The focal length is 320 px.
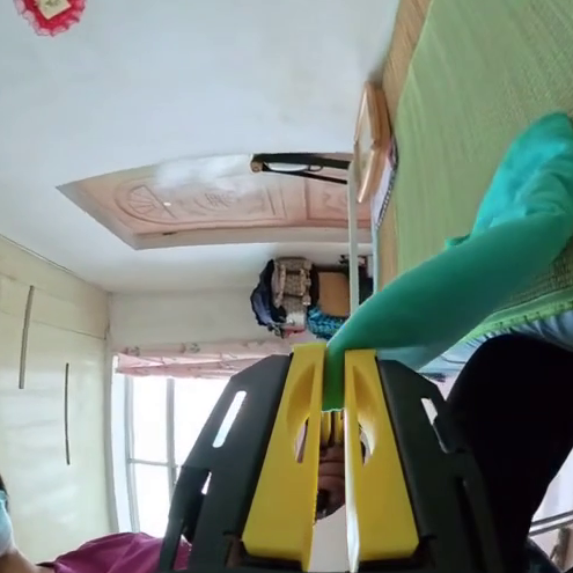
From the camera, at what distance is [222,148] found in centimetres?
188.5

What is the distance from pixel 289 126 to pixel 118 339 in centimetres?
390.3

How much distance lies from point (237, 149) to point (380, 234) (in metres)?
1.02

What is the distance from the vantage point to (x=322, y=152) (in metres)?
1.89

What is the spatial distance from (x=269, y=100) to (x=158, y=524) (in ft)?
17.86

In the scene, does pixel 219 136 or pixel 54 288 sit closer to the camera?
pixel 219 136

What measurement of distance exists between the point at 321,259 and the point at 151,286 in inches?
92.04

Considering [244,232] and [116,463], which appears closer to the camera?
[244,232]

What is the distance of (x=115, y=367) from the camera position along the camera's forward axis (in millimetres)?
4258

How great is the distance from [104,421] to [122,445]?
452 mm

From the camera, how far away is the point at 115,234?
288.1cm

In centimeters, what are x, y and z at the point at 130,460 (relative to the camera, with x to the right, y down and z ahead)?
(-248.0, 248.6, 419.0)

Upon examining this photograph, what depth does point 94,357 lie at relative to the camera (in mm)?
4061

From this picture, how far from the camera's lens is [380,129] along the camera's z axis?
120.6cm

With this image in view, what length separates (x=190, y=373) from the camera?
4.05m

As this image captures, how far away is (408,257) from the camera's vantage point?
100.4cm

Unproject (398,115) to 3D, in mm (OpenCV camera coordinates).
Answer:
(389, -653, 1096)

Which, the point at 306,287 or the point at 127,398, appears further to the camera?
the point at 127,398

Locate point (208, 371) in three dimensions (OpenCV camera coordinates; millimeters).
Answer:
(-1015, 1048, 4029)

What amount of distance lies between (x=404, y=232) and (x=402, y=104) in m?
0.47

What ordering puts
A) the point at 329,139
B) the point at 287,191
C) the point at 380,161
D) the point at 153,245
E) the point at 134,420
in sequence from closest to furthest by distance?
the point at 380,161, the point at 329,139, the point at 287,191, the point at 153,245, the point at 134,420

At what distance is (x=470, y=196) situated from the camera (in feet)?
1.86

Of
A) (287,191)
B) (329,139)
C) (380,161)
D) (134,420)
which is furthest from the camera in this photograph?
(134,420)
